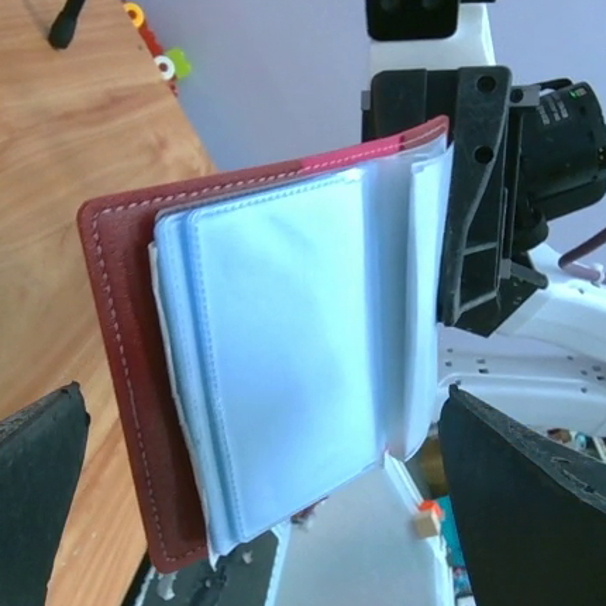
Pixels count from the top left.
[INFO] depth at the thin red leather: 13.0 cm
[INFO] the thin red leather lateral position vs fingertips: 3.2 cm left
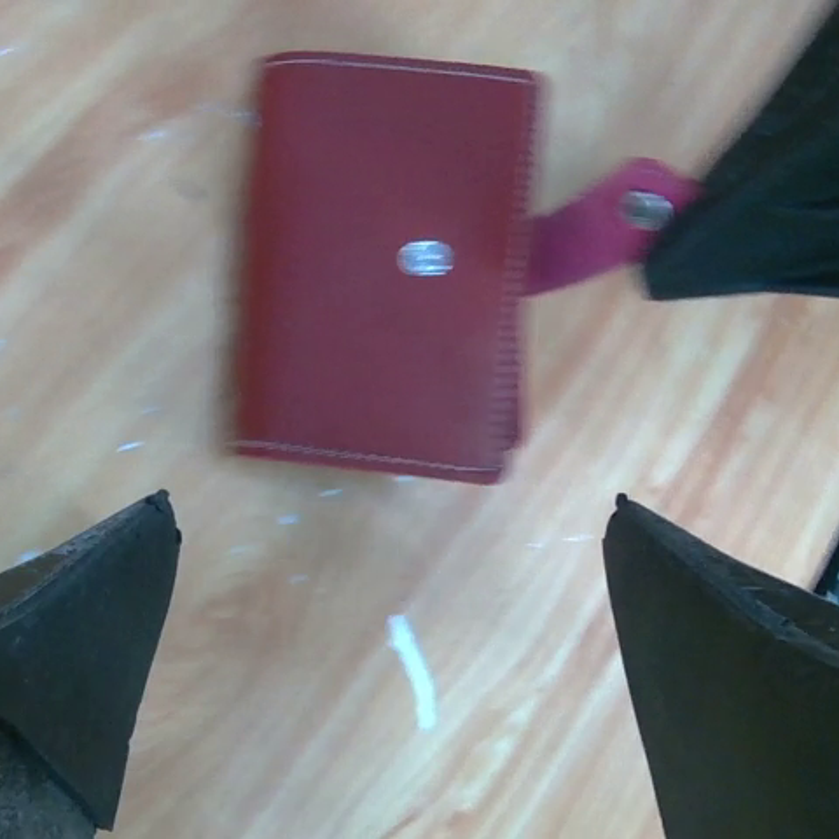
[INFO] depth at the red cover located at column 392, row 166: 18.5 cm
